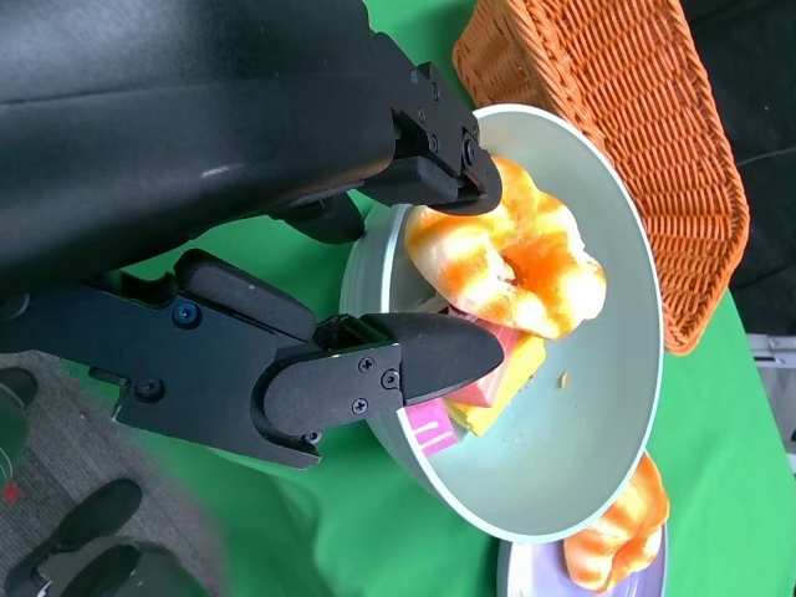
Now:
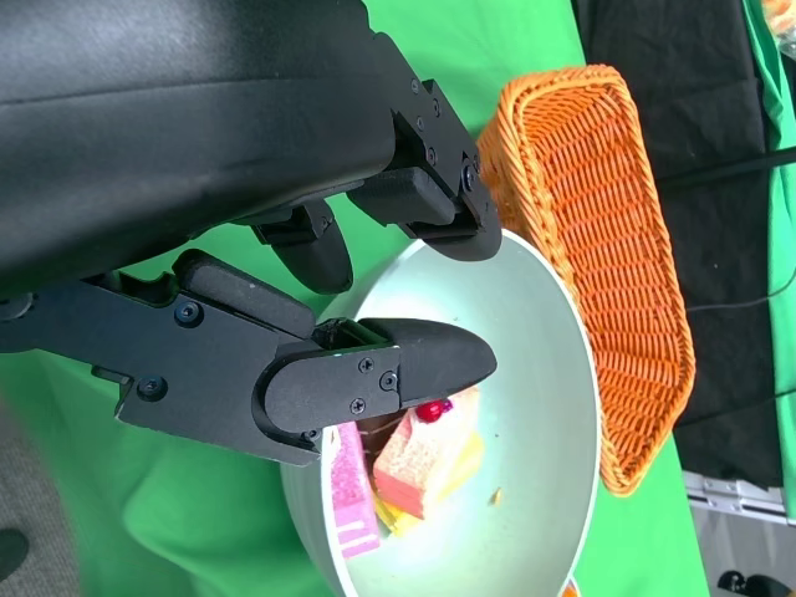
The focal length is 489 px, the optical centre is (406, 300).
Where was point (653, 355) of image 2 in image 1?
[701, 210]
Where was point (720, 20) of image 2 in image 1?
out of view
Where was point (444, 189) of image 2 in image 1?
moved
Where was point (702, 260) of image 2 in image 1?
[748, 106]
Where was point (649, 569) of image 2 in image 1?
[718, 427]
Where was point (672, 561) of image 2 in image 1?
[741, 417]
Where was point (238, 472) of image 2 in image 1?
hidden
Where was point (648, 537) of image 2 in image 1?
[714, 398]
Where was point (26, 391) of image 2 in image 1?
hidden
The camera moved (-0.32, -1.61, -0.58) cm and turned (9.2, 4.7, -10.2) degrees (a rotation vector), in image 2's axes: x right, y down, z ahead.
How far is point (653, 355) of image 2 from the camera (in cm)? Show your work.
In image 1: (701, 210)
Lens distortion: small
Without the rotation = (701, 210) rotated by (-9.2, -4.7, 10.2) degrees = (651, 338)
Disparity in y = 338 − 355 = -17 px
Pixels from centre = 338 − 300 = 38 px
Depth = (focal length × move down − pixels from centre × move ahead) / disparity = (489 × (-1.61) − 38 × (-0.58)) / (-17) = (-787.29 − (-22.04)) / (-17) = -765.25 / (-17) = 45.0 cm
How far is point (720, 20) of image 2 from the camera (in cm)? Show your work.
In image 1: out of view, so can't triangulate
Depth by eye ≈ 75.0 cm
